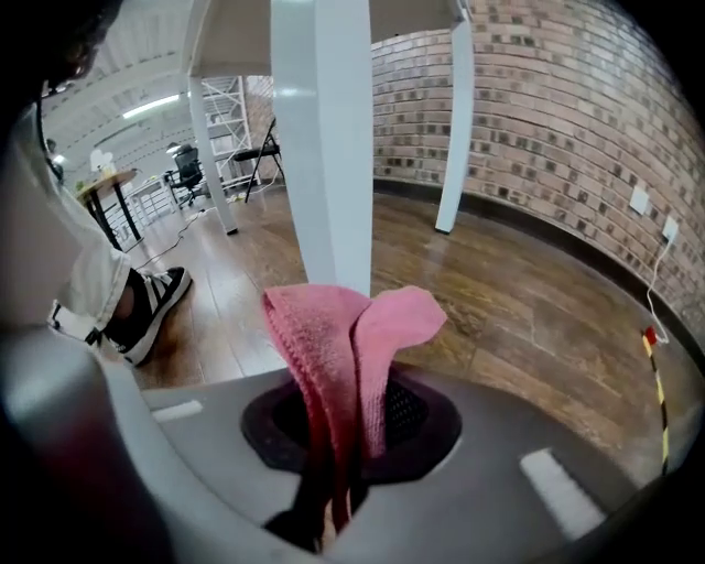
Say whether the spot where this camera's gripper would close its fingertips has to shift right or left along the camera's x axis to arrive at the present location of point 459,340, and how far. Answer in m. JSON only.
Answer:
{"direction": "right", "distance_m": 0.168}

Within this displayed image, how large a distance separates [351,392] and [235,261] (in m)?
0.506

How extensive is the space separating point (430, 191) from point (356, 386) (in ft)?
3.168

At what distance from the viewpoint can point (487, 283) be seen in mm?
324

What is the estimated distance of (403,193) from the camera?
903 mm

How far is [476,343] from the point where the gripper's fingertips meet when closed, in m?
0.233

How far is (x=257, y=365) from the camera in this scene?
0.652 feet

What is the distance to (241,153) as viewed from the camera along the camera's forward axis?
942 mm

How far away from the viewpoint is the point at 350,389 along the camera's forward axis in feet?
0.248

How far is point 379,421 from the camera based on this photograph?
2.78 inches

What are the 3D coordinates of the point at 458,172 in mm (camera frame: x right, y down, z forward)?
(295, -303, 391)

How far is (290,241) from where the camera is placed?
1.665ft

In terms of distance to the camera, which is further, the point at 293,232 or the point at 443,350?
the point at 293,232

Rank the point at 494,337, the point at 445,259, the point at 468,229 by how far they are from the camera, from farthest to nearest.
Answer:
the point at 468,229, the point at 445,259, the point at 494,337

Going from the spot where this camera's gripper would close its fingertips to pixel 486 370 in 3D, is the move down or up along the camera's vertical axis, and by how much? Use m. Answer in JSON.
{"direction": "down", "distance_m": 0.082}

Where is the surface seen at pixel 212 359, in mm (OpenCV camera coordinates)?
(-227, 130, 195)

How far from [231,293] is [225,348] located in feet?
0.472

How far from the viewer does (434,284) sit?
32.9cm

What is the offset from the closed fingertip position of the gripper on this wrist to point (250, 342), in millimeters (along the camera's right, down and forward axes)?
(-162, 51, 121)

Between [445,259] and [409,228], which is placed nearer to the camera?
[445,259]

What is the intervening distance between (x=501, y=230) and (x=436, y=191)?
0.383 meters

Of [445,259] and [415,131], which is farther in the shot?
[415,131]

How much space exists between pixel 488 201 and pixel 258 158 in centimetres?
155.0

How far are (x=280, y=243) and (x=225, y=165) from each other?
3.361 metres

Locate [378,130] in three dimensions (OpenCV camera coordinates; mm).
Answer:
(124, -852, 779)

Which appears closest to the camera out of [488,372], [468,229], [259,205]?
[488,372]

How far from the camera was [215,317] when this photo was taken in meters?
0.260
